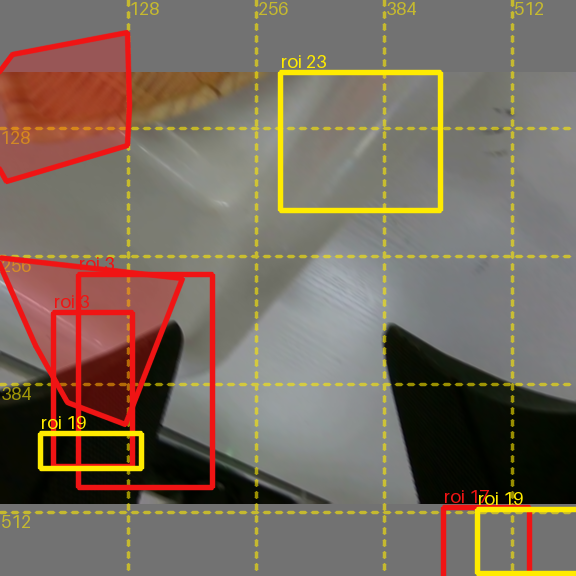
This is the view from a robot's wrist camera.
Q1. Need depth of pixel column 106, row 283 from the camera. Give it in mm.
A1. Roughly 294 mm from the viewpoint.

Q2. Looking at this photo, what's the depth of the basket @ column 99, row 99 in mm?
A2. Its depth is about 171 mm.

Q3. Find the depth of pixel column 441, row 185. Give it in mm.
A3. About 227 mm from the camera.

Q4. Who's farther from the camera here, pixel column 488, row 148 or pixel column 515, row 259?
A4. I'd go with pixel column 515, row 259.

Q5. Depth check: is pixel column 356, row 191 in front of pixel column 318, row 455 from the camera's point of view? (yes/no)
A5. yes

